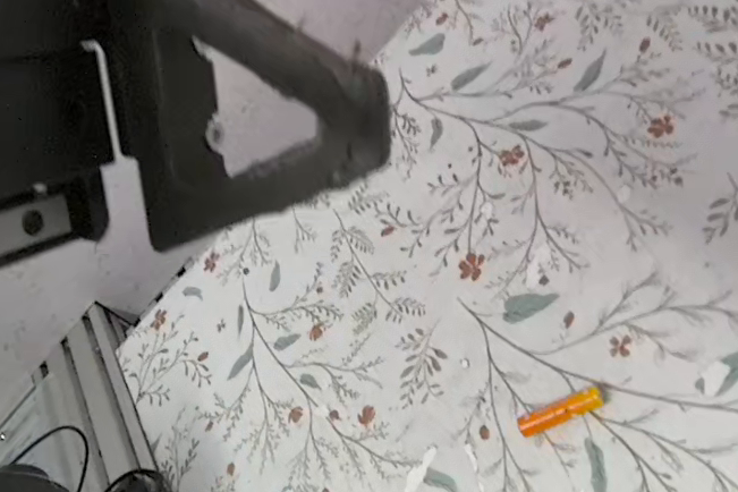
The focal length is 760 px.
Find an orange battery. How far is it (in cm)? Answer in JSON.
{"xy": [588, 398], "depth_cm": 36.6}
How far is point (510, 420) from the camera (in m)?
0.40
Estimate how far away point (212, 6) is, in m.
0.15
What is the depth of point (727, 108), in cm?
40.5
